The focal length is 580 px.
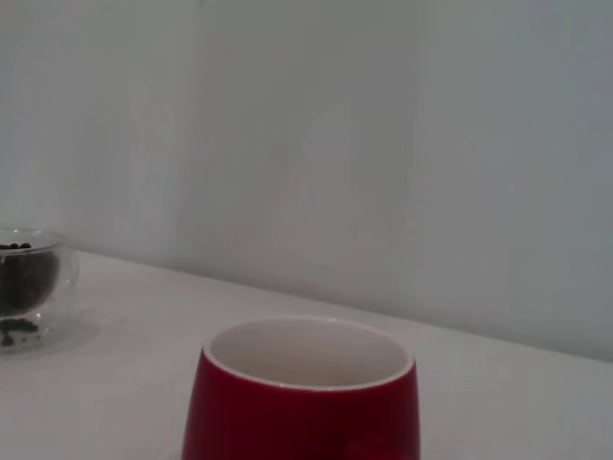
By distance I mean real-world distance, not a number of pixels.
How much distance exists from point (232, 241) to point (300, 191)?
0.100 m

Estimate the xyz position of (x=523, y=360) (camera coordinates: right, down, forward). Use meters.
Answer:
(0.175, 0.108, 0.487)

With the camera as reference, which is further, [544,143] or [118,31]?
[118,31]

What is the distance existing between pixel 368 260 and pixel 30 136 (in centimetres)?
45.4

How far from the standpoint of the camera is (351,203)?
0.575 meters

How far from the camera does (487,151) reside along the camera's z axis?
521mm

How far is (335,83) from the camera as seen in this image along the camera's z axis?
1.853 feet

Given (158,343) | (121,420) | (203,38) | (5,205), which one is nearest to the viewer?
(121,420)

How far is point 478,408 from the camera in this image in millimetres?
398

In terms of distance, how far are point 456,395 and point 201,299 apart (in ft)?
0.891

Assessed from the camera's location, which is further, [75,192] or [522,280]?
[75,192]

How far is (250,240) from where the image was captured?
62.6 centimetres

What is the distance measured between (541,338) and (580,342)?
0.032 m

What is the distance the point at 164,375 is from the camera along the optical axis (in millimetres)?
412

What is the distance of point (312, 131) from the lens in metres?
0.580

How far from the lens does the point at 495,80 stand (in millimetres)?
511

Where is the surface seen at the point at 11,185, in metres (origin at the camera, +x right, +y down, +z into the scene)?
(-0.384, -0.059, 0.747)

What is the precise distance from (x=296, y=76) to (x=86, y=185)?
0.981 ft

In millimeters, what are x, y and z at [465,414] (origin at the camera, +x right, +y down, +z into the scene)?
(102, 122, 389)

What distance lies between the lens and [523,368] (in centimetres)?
47.1

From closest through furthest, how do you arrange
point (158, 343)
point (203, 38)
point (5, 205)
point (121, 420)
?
point (121, 420)
point (158, 343)
point (203, 38)
point (5, 205)

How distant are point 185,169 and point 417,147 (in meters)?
0.259
